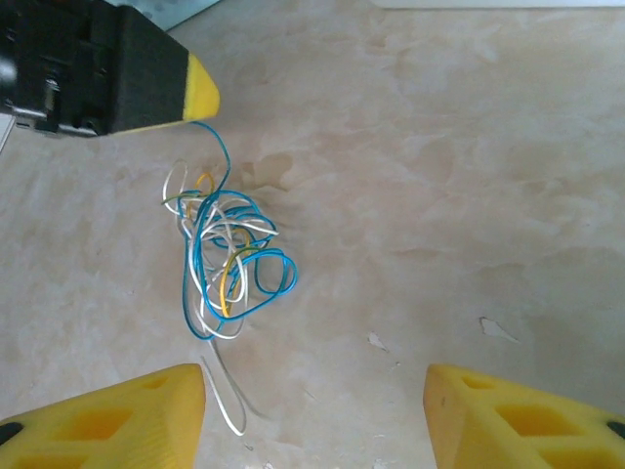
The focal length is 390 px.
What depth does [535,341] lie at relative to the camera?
155 mm

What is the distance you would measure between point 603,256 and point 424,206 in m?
0.077

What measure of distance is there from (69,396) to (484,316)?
269mm

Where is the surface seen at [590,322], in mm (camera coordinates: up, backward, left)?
(-33, -149, -109)

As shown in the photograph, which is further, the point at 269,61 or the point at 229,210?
the point at 269,61

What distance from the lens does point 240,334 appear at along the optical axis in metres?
0.217

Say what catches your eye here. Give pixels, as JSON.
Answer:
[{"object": "cables", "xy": [226, 264]}]

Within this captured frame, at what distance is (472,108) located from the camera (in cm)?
20.1

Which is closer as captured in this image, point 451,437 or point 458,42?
point 451,437

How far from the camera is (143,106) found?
0.185 meters

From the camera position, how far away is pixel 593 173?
0.166 metres

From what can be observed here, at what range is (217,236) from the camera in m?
0.235

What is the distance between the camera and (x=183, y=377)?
0.265ft

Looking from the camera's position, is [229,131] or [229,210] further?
[229,131]

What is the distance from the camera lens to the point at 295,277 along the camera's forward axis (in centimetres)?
21.1

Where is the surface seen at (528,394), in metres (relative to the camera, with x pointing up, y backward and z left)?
(-0.030, -0.074, -0.042)

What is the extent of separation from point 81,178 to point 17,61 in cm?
22.7

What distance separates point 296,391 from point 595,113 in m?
0.192
